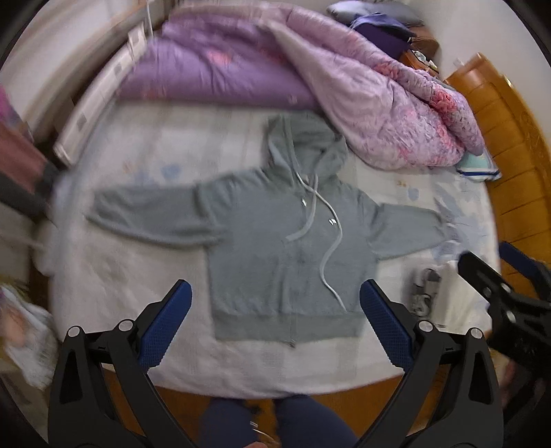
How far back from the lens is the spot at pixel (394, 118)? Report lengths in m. About 0.619 meters.
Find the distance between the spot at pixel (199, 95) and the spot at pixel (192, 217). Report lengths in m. Just about 0.449 meters.
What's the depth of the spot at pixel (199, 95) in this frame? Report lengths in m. It's 0.620 meters away.
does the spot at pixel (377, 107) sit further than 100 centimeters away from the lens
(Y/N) N
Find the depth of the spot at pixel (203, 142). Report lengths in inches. I'd say 23.6 inches.
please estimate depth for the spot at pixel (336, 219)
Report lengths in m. 0.602 meters from the camera.
